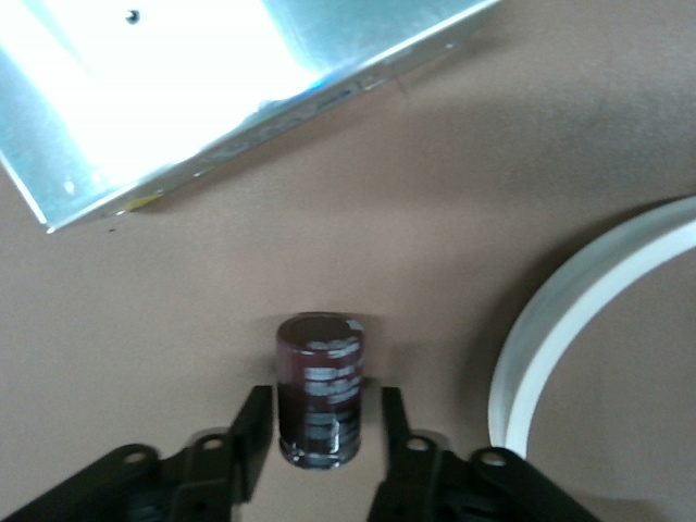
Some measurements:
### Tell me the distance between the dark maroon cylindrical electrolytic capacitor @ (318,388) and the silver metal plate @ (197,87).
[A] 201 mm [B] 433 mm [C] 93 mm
C

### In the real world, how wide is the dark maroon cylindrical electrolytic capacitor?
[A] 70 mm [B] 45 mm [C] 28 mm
C

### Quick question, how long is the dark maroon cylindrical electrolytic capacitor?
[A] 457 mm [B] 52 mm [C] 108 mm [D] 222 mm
B

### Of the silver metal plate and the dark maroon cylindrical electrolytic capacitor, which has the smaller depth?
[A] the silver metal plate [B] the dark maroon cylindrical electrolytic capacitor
A

